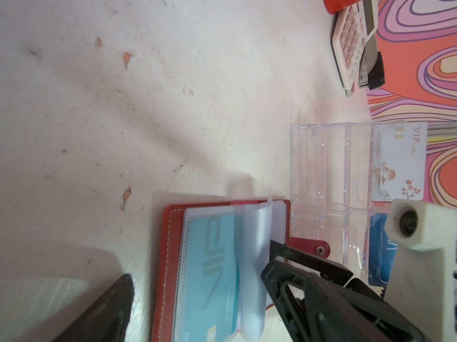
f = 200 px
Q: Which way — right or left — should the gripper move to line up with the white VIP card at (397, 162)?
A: Right
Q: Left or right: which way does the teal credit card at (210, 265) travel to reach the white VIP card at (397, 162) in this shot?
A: Right
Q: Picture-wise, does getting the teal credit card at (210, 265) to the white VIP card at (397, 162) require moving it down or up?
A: Up
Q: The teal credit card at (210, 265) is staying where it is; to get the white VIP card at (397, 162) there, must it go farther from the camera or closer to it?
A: Closer
